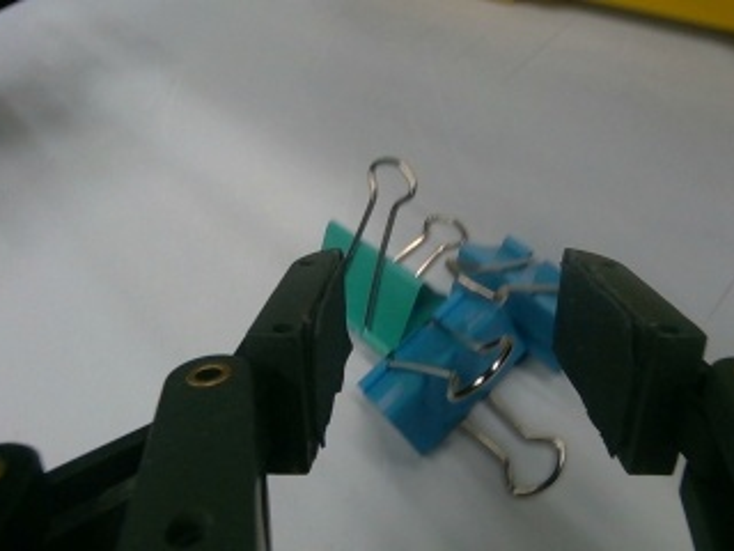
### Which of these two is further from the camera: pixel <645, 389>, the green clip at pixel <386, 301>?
The green clip at pixel <386, 301>.

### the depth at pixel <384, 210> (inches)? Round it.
8 in.

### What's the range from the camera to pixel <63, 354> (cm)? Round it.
19 cm.

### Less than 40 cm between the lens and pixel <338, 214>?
Yes.

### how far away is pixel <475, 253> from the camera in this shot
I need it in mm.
145 mm.

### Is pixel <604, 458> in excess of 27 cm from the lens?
No.

